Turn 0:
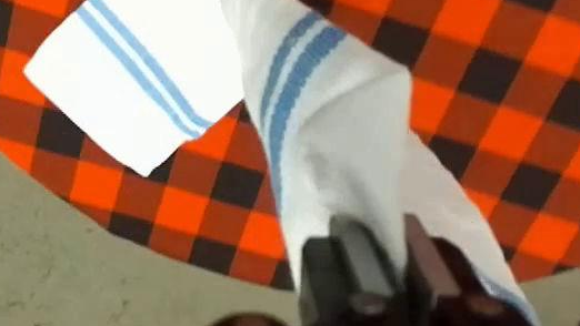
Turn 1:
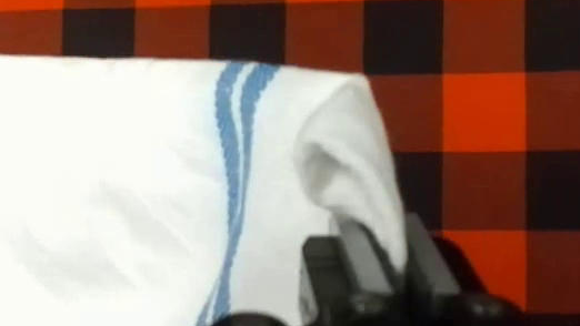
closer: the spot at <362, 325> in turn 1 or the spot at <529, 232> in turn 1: The spot at <362, 325> in turn 1.
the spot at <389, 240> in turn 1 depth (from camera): 16 centimeters.
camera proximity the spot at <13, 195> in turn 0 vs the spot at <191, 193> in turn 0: The spot at <191, 193> in turn 0.
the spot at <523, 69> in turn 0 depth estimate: 68 centimeters.
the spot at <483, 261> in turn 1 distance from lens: 41 centimeters.
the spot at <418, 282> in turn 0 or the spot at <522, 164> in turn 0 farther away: The spot at <522, 164> in turn 0.
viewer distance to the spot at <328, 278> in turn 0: 16 centimeters.
